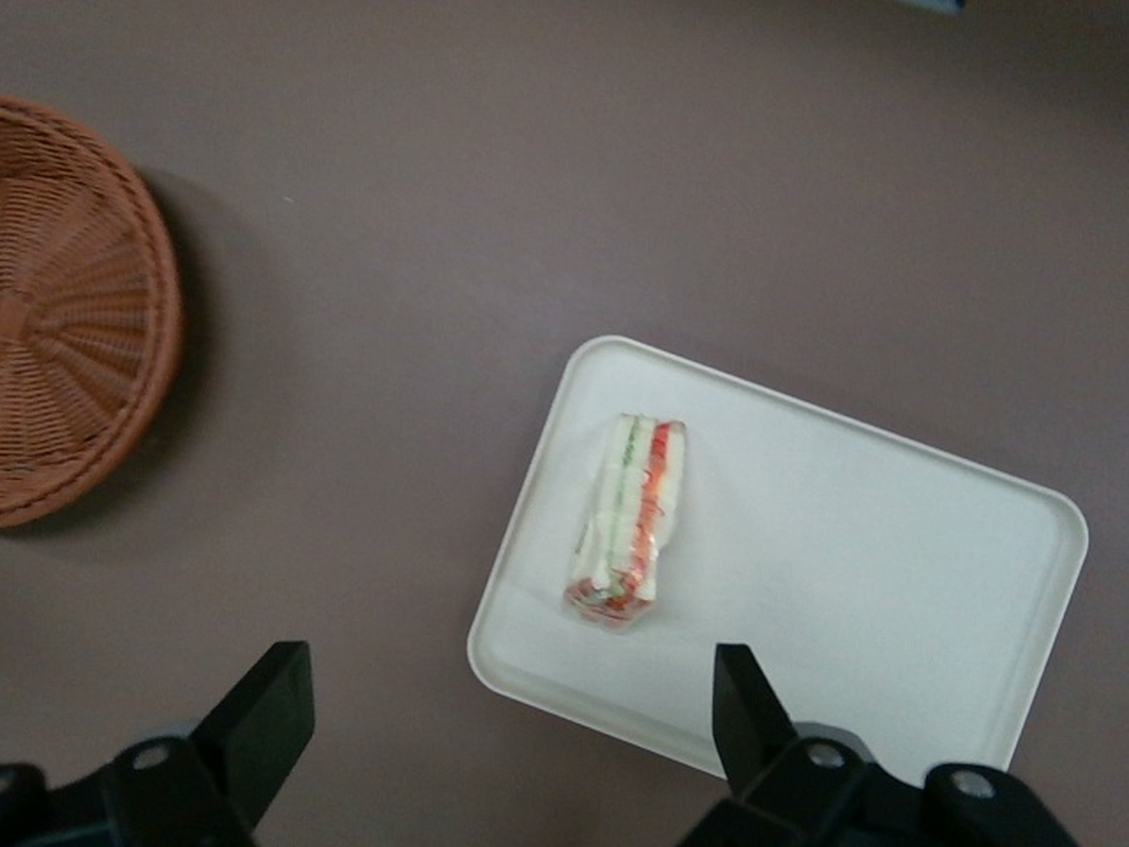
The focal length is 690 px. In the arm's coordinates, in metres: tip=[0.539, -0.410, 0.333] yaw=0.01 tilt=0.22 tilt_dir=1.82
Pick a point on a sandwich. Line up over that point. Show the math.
Sandwich: at (628, 514)
Spot straight below the gripper: (574, 527)
Error right in the image: about 0.036 m
Error up in the image: about 0.014 m
Image right, in the arm's axes = (cos(yaw), sin(yaw)) = (cos(0.01), sin(0.01)) = (1.000, 0.010)
Image up, in the arm's axes = (-sin(yaw), cos(yaw)) = (-0.010, 1.000)
Move = error right * image right + error up * image up = 0.036 * (1.000, 0.010) + 0.014 * (-0.010, 1.000) = (0.036, 0.014) m
Goal = tip + move = (0.539, -0.410) + (0.036, 0.014) = (0.575, -0.396) m
Length of the move = sqrt(0.036^2 + 0.014^2) = 0.039 m
Lined up already (within 0.02 m)? 0.039 >= 0.02, so no
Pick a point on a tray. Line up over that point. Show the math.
Tray: at (847, 565)
Spot straight below the gripper: (574, 527)
Error right in the image: about 0.191 m
Error up in the image: about -0.027 m
Image right, in the arm's axes = (cos(yaw), sin(yaw)) = (cos(0.01), sin(0.01)) = (1.000, 0.010)
Image up, in the arm's axes = (-sin(yaw), cos(yaw)) = (-0.010, 1.000)
Move = error right * image right + error up * image up = 0.191 * (1.000, 0.010) + (-0.027) * (-0.010, 1.000) = (0.191, -0.025) m
Goal = tip + move = (0.539, -0.410) + (0.191, -0.025) = (0.730, -0.435) m
Length of the move = sqrt(0.191^2 + (-0.025)^2) = 0.193 m
Lined up already (within 0.02 m)? 0.193 >= 0.02, so no
